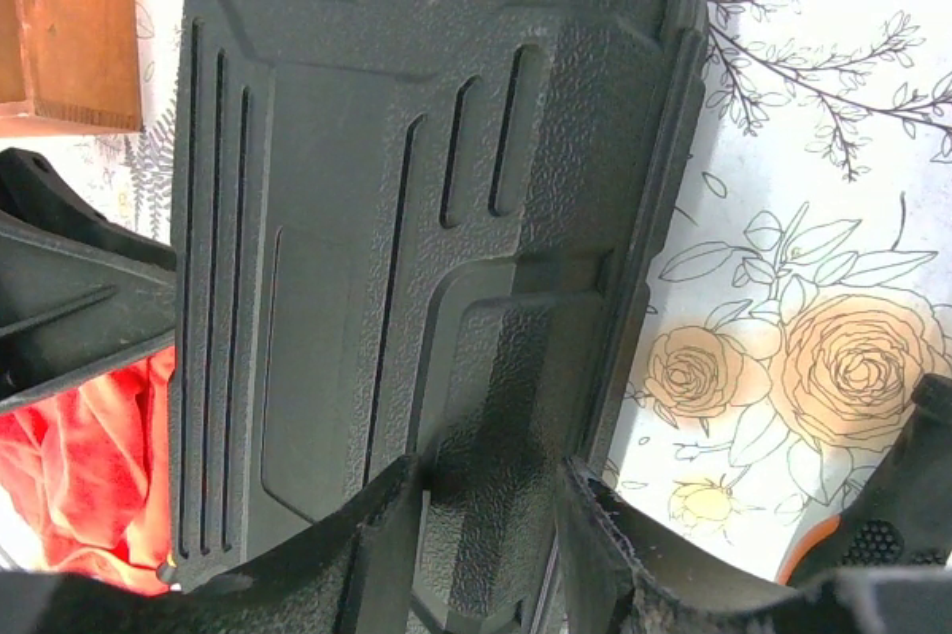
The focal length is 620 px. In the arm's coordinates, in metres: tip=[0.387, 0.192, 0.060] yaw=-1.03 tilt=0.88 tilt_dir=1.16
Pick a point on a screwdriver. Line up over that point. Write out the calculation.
Screwdriver: at (933, 483)
Going straight down, the gripper lands at: (489, 466)
Error right in the image ≈ 0.088 m
Error up in the image ≈ 0.003 m
Image right, in the arm's axes = (cos(yaw), sin(yaw)) = (cos(-1.03), sin(-1.03)) = (0.515, -0.857)
Image up, in the arm's axes = (-sin(yaw), cos(yaw)) = (0.857, 0.515)
Move = error right · image right + error up · image up = 0.088 · (0.515, -0.857) + 0.003 · (0.857, 0.515) = (0.048, -0.074) m
Goal = tip + move = (0.387, 0.192) + (0.048, -0.074) = (0.435, 0.118) m
Distance to move = √(0.048² + (-0.074)²) = 0.088 m
Lined up already (within 0.02 m)? 0.088 ≥ 0.02, so no
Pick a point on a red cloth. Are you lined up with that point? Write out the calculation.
Red cloth: at (78, 460)
Going straight down, the gripper lands at: (489, 466)
Error right in the image ≈ -0.273 m
Error up in the image ≈ -0.053 m
Image right, in the arm's axes = (cos(yaw), sin(yaw)) = (cos(-1.03), sin(-1.03)) = (0.515, -0.857)
Image up, in the arm's axes = (-sin(yaw), cos(yaw)) = (0.857, 0.515)
Move = error right · image right + error up · image up = -0.273 · (0.515, -0.857) + (-0.053) · (0.857, 0.515) = (-0.186, 0.207) m
Goal = tip + move = (0.387, 0.192) + (-0.186, 0.207) = (0.201, 0.399) m
Distance to move = √((-0.186)² + 0.207²) = 0.278 m
Lined up (within 0.02 m)? 0.278 ≥ 0.02, so no
